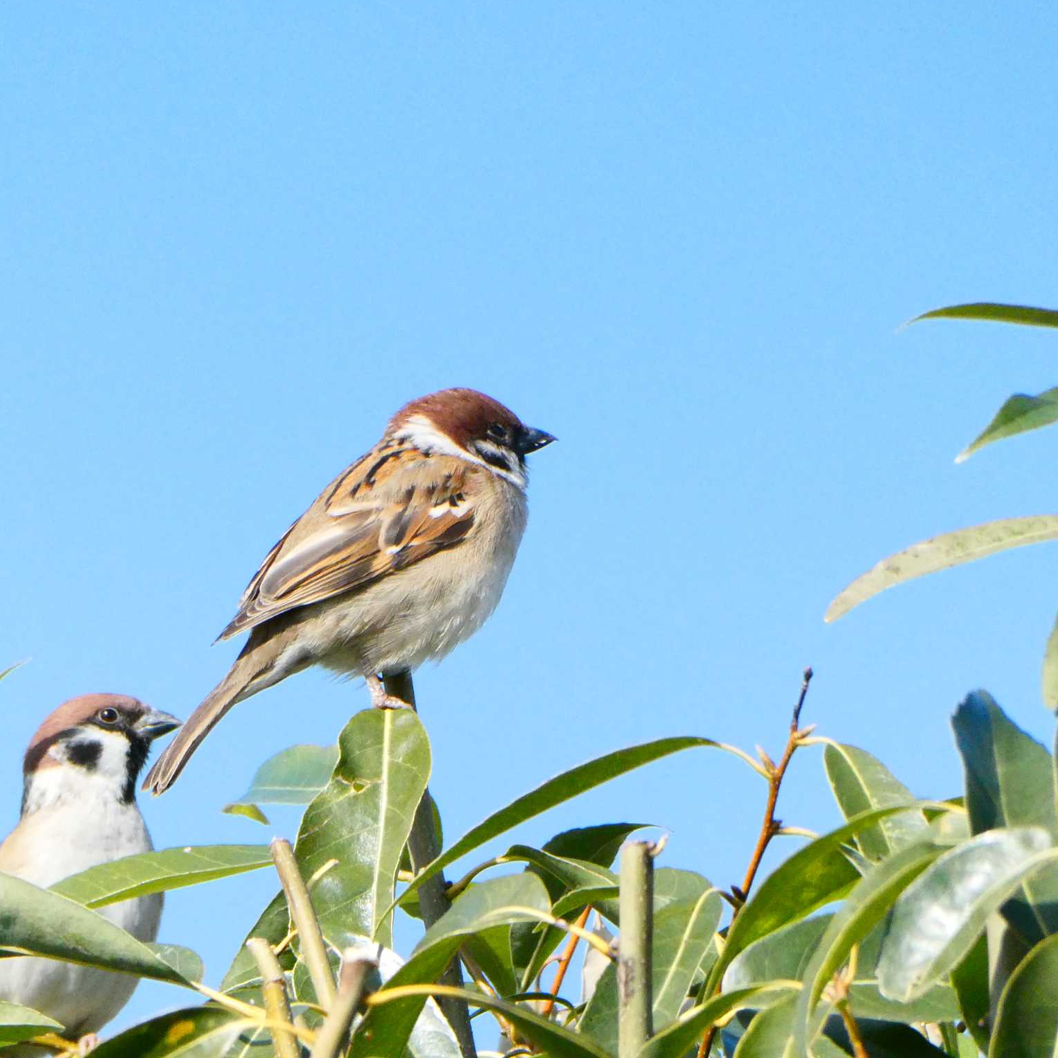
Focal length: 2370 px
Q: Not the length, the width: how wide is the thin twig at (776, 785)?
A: Roughly 0.3cm
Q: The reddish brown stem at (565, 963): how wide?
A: Roughly 0.2cm
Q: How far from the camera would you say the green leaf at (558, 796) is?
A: Roughly 54.8cm
